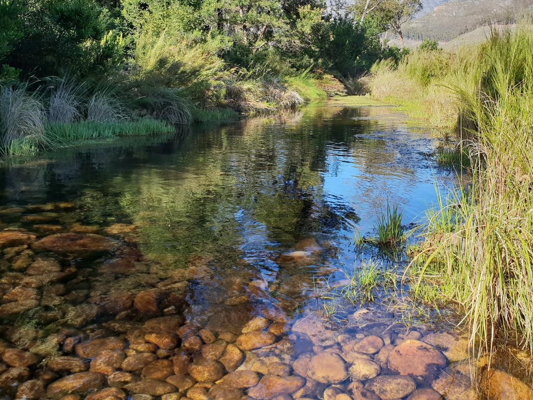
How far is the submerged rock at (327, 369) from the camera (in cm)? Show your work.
Edges: (307, 371), (346, 371)
Actual size ≈ 21.4 cm
Apparent size = 346 - 307 = 39 px
Focal length ≈ 460 px
Depth = focal length × actual size / apparent size = 460 × 21.4 / 39 = 252.4 cm
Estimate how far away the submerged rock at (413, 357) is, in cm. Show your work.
Edges: (388, 355), (447, 361)
Actual size ≈ 32.7 cm
Apparent size = √((447 - 388)² + (361 - 355)²) = 59 px
Depth = focal length × actual size / apparent size = 460 × 32.7 / 59 = 254.9 cm
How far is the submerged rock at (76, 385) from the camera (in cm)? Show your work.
Edges: (46, 390), (105, 377)
Actual size ≈ 30.3 cm
Apparent size = √((105 - 46)² + (390 - 377)²) = 60 px
Depth = focal length × actual size / apparent size = 460 × 30.3 / 60 = 232.3 cm
